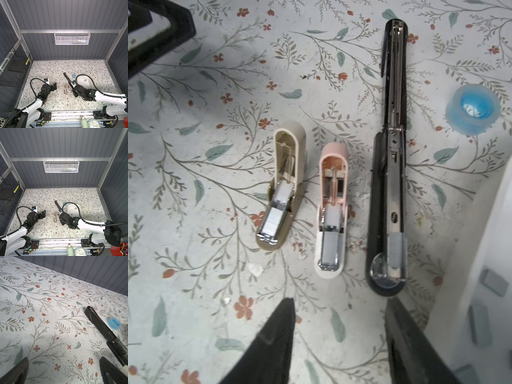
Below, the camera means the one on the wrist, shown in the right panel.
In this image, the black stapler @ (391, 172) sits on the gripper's right.
